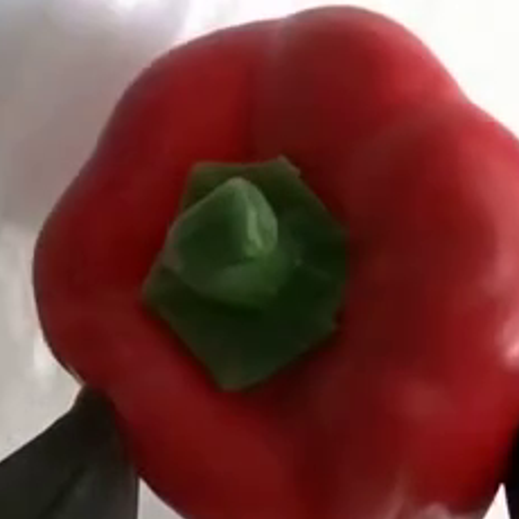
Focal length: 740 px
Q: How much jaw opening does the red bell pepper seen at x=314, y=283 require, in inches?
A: 2.8 in.
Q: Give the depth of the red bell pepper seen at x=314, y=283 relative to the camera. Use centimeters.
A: 8.9 cm.
